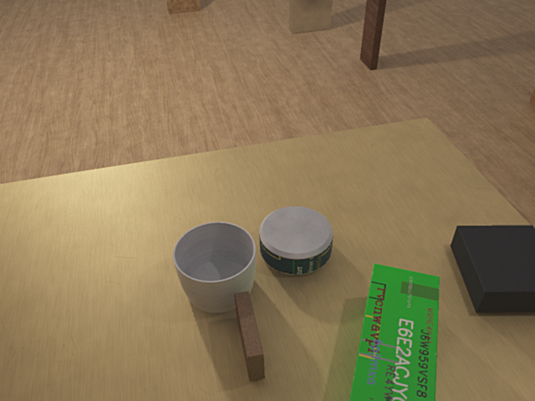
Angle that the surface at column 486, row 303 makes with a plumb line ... 0°
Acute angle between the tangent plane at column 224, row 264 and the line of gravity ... 89°
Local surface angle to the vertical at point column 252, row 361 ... 0°
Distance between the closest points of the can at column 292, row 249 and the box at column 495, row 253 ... 14 centimeters
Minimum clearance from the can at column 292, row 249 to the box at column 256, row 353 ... 6 centimeters
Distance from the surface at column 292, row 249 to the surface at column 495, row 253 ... 22 centimeters
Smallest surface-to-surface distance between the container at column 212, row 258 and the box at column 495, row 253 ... 23 centimeters
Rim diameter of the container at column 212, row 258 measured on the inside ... 8 centimeters
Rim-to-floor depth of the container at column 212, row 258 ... 5 centimeters
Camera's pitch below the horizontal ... 41°
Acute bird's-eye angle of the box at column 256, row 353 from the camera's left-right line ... 78°
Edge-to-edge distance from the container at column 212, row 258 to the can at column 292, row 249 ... 2 centimeters
